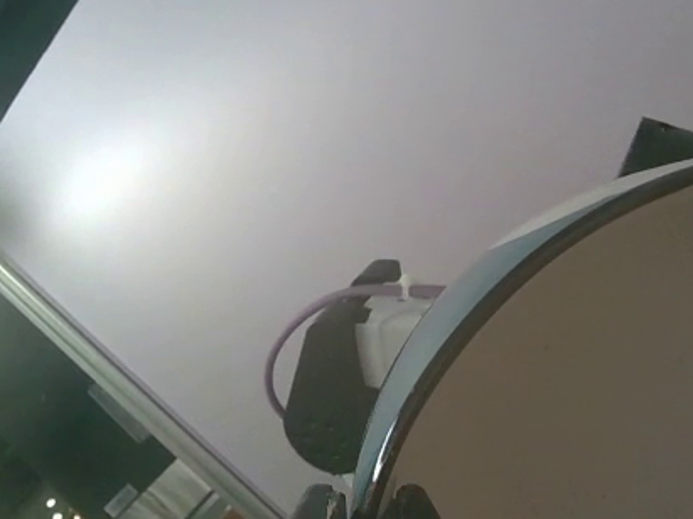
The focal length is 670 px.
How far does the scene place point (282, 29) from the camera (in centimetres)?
78.6

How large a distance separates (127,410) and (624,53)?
74.0cm

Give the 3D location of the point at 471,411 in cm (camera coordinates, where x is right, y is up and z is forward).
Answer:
(2.1, -2.6, 11.0)

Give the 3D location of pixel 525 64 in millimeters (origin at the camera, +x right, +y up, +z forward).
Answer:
(200, 218, 745)

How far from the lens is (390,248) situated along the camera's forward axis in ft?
2.605

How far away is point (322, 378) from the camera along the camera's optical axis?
418mm

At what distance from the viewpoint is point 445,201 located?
2.557 ft

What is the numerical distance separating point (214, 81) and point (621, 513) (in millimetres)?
761

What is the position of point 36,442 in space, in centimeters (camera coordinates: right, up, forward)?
(-43.9, -26.0, 93.5)

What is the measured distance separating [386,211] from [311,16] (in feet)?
0.794

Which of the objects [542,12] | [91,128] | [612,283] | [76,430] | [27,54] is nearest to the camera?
[612,283]

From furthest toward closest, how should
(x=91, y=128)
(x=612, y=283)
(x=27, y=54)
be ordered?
(x=27, y=54)
(x=91, y=128)
(x=612, y=283)

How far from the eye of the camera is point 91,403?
3.055 feet

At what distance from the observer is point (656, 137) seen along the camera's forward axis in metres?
0.298

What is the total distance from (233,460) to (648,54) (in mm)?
701

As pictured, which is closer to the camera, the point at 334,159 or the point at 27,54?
the point at 334,159

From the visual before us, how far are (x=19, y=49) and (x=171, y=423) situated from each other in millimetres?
2058

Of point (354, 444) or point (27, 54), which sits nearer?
point (354, 444)

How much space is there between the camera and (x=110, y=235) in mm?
860

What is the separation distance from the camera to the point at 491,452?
0.114 m

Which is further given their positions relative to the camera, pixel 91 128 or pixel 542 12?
pixel 91 128

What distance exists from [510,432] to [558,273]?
0.099 ft

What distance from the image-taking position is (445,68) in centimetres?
76.0
